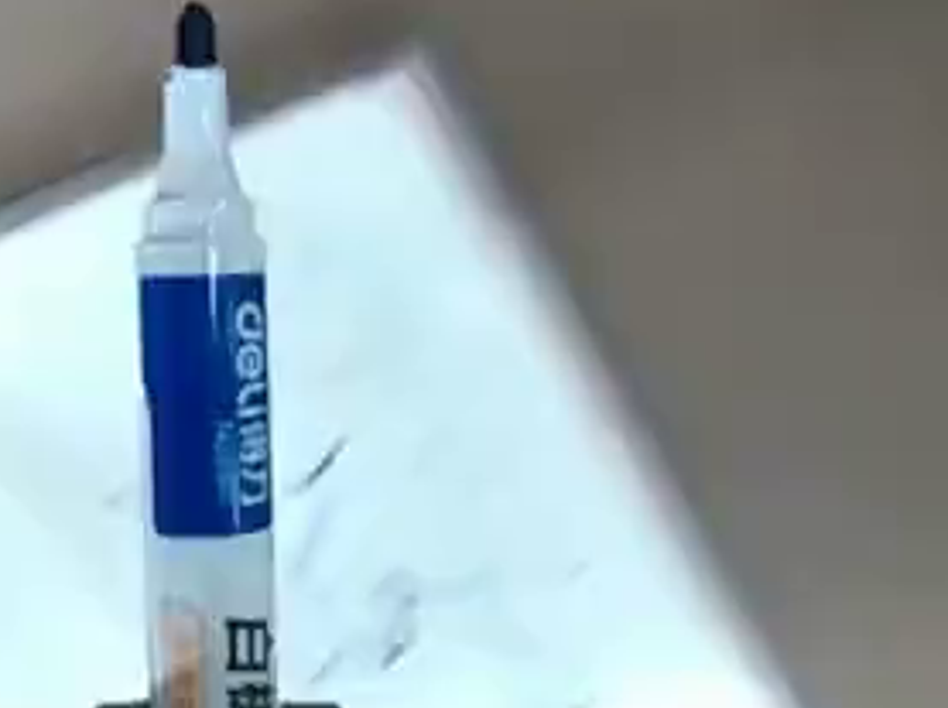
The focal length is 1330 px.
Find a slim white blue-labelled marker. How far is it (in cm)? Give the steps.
Position in the image: (200, 261)
Endpoints: (147, 556), (270, 554)
Span in pixels = sqrt((270 - 147)**2 + (556 - 554)**2) = 123 px
True span ~ 1.2 cm
Distance from the camera = focal length * true span / span in pixels = 1330 * 1.2 / 123 = 13.0 cm
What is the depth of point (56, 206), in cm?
26.6
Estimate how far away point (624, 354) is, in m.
0.260
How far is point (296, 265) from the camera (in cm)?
25.6
